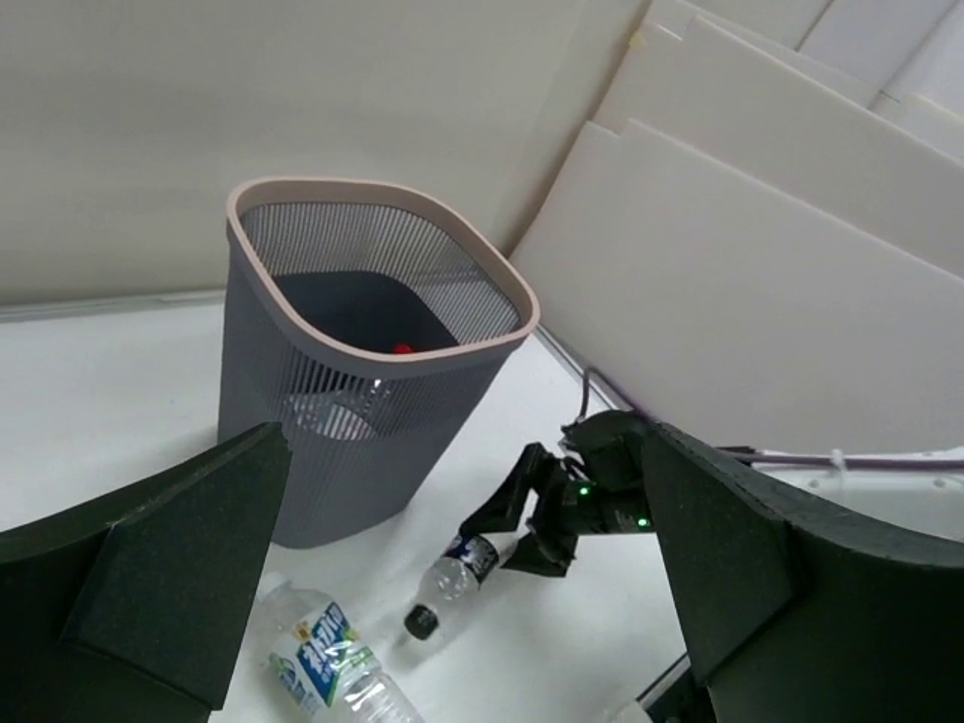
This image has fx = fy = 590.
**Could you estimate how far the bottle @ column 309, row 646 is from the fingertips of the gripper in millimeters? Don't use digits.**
Four hundred eighteen millimetres.

